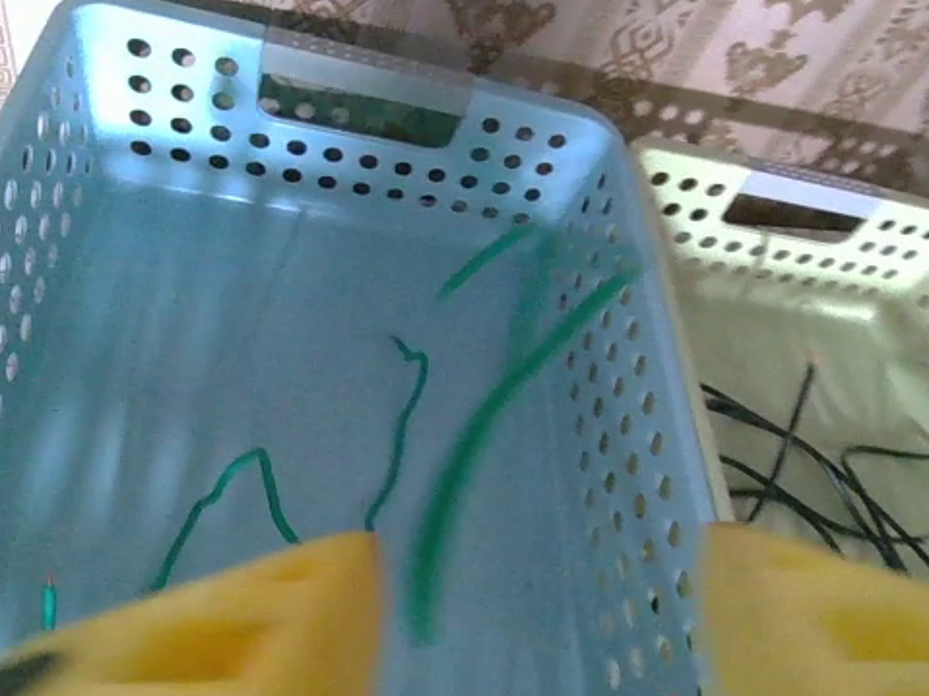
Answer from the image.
Counting only the direction the gripper points, the blue basket @ <74, 289> is ahead of the jaw tips by 17.7 cm.
To bring the tool in line with the blue basket @ <74, 289>, nudge it left.
